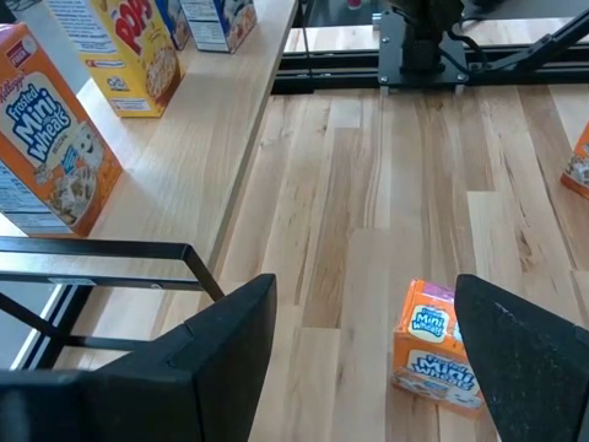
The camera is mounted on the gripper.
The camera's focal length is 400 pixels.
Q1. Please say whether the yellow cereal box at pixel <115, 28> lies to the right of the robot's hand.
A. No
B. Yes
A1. A

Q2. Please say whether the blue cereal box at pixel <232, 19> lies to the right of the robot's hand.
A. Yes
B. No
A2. B

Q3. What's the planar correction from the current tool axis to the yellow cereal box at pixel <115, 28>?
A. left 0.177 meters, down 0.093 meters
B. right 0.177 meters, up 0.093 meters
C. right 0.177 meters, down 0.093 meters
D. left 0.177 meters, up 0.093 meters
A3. D

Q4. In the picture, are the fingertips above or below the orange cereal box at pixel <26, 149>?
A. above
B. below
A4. B

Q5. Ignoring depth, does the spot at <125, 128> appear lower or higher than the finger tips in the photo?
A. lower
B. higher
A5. B

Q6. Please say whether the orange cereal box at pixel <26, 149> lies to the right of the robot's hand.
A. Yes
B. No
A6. B

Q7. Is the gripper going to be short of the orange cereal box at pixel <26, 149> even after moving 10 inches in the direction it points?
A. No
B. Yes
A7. A

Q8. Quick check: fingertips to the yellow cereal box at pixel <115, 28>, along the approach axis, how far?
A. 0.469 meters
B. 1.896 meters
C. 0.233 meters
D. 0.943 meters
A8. C

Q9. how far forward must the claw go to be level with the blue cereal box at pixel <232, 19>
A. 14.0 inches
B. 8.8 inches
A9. A

